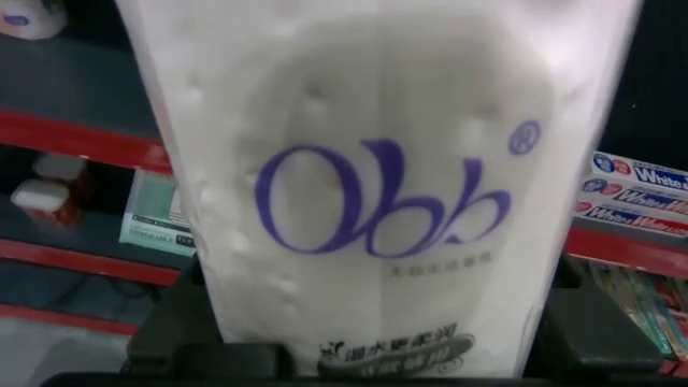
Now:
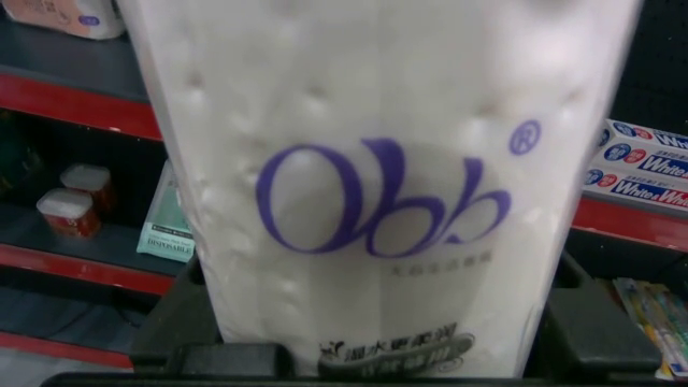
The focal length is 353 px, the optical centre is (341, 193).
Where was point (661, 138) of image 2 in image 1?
[640, 172]
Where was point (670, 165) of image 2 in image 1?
[645, 197]
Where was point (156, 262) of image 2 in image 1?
[141, 252]
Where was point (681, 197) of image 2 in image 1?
[653, 222]
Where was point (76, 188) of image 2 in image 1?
[51, 177]
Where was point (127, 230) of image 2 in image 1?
[108, 217]
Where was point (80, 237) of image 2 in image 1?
[61, 227]
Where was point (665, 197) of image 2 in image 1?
[638, 221]
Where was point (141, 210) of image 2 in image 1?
[121, 196]
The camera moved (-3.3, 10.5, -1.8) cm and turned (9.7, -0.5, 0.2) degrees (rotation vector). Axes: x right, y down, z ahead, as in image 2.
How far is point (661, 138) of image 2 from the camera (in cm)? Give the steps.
Match in image 1: (640, 172)
Lens distortion: small
Corrected for the turn = (640, 172) rotated by (-9.7, 0.5, -0.2) degrees = (647, 231)
Shift in y = 231 − 138 = 93 px
Pixels from centre = 231 − 193 = 38 px
Depth = (focal length × move down − pixels from centre × move ahead) ÷ shift = (353 × 10.5 − 38 × (-1.8)) ÷ 93 = (3706.5 − (-68.4)) ÷ 93 = 3774.9 ÷ 93 = 40.6 cm
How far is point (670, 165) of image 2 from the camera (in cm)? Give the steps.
Match in image 1: (645, 197)
Lens distortion: small
Corrected for the turn = (645, 197) rotated by (-9.7, 0.5, -0.2) degrees = (656, 257)
Shift in y = 257 − 165 = 92 px
Pixels from centre = 257 − 193 = 64 px
Depth = (focal length × move down − pixels from centre × move ahead) ÷ shift = (353 × 10.5 − 64 × (-1.8)) ÷ 92 = (3706.5 − (-115.2)) ÷ 92 = 3821.7 ÷ 92 = 41.5 cm
